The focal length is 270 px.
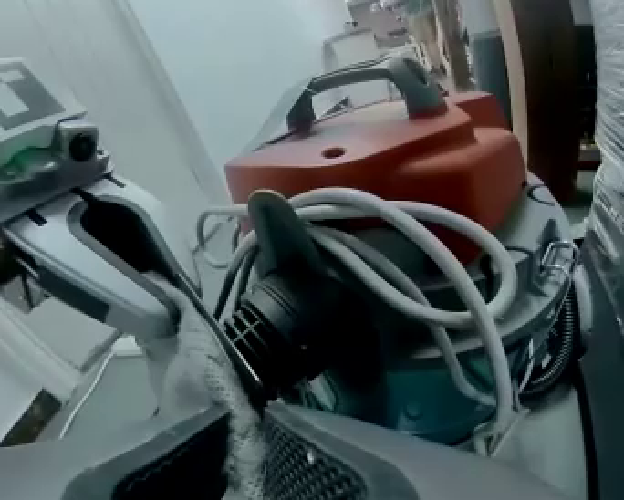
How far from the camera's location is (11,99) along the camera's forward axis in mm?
88

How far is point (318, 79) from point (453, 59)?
2.807m

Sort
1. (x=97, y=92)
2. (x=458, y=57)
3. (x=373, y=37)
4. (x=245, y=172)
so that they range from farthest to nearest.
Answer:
(x=373, y=37) > (x=458, y=57) > (x=97, y=92) > (x=245, y=172)

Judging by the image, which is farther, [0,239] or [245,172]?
[245,172]

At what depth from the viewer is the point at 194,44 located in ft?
3.732

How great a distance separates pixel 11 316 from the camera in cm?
48.3

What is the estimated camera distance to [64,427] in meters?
0.501

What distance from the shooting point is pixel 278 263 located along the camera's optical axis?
0.135 meters

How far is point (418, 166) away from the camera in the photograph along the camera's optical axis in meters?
0.143

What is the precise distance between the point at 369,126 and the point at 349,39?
3.075 m

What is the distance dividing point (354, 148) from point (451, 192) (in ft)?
0.184

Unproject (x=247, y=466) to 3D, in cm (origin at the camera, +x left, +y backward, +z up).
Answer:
(2.3, -9.3, -9.1)

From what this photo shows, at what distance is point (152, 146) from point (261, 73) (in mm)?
1097

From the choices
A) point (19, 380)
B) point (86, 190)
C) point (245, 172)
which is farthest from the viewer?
point (19, 380)

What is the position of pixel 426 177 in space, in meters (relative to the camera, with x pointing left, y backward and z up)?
(-0.060, -0.143, 0.037)

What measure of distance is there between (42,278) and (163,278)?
6.4 cm

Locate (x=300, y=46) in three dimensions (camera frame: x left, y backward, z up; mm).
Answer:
(26, -2223, 1829)

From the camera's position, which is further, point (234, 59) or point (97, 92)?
point (234, 59)

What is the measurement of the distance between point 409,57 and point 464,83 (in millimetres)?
2796

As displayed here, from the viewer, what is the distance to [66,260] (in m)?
0.096

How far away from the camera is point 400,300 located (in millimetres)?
128

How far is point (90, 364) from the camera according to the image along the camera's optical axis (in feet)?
2.296

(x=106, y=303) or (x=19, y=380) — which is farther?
(x=19, y=380)
